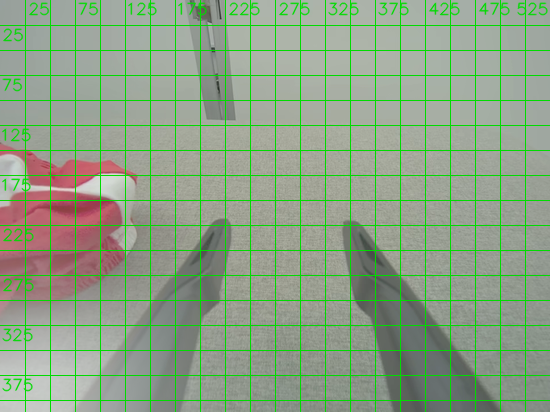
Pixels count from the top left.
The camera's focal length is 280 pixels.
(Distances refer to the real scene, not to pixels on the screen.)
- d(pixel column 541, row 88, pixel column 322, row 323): 84.1 cm
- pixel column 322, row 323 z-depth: 16.8 cm
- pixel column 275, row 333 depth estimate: 16.3 cm
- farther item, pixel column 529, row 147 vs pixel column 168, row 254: pixel column 529, row 147
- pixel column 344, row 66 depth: 63.4 cm
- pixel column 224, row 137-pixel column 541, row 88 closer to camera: pixel column 224, row 137
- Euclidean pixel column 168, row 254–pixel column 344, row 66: 60.1 cm
